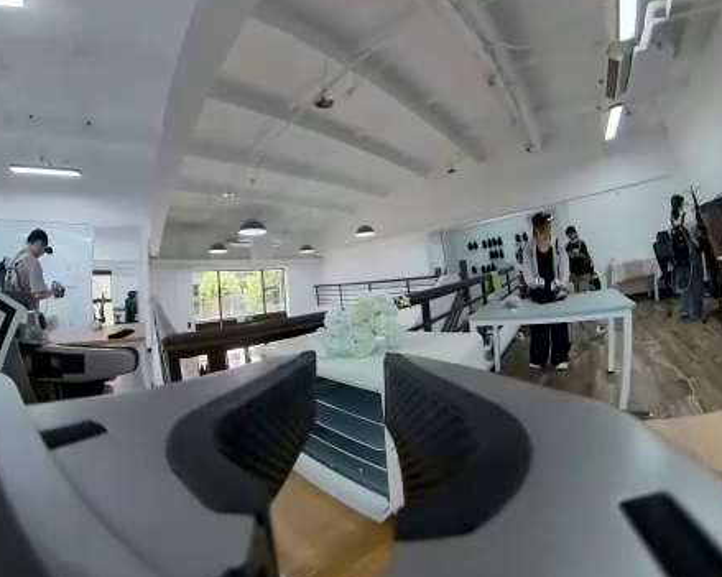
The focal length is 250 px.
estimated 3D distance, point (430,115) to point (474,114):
87 centimetres
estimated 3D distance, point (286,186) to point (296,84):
355 centimetres
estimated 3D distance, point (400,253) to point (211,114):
533 centimetres
